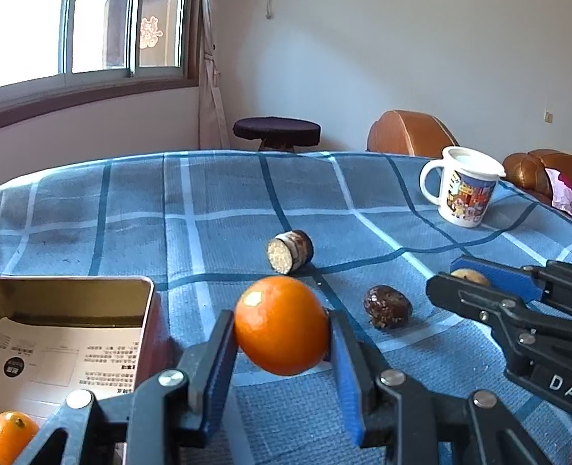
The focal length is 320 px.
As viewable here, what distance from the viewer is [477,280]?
0.144m

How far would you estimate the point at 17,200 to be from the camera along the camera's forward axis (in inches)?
11.30

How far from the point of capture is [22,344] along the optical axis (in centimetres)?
16.1

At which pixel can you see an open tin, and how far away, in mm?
(70, 286), 176 mm

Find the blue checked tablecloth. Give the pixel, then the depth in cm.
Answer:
(239, 206), 35.9 cm

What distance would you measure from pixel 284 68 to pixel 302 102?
1.029 ft

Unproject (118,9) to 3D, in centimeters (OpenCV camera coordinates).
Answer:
(-91.5, -123.3, 121.2)

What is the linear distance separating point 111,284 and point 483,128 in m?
2.756

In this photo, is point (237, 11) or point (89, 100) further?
point (237, 11)

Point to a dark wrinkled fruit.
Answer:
(386,307)

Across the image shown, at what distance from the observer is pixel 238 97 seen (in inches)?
95.03

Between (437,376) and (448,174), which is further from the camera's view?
(448,174)

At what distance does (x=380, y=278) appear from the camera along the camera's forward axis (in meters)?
0.285

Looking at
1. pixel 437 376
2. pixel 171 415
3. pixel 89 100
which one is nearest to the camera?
pixel 171 415

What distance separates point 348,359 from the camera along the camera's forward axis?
8.3cm

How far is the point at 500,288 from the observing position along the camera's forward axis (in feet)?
0.473

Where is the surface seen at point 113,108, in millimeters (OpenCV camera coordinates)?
(-870, -636, 1330)

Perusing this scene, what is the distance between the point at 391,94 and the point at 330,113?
0.518 meters

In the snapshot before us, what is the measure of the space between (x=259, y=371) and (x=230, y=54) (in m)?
2.624

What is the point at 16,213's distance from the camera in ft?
0.919
